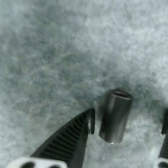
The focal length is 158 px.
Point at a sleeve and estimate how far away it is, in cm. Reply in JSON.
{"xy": [115, 117], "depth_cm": 12.0}
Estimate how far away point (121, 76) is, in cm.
12.5
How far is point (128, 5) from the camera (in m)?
0.112
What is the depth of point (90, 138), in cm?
14.2
